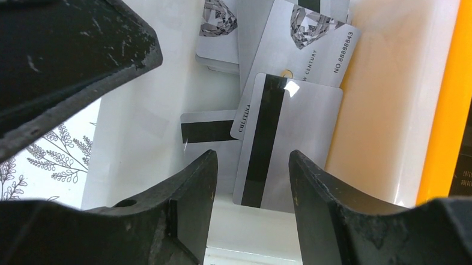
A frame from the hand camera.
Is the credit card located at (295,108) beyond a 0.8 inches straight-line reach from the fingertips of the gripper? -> yes
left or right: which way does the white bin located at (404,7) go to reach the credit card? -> left
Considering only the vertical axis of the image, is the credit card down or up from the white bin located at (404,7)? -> down
